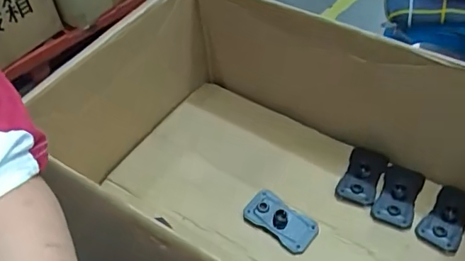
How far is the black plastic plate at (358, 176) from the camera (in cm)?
78.2
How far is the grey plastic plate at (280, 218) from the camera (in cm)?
73.7
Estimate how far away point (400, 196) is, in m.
0.74
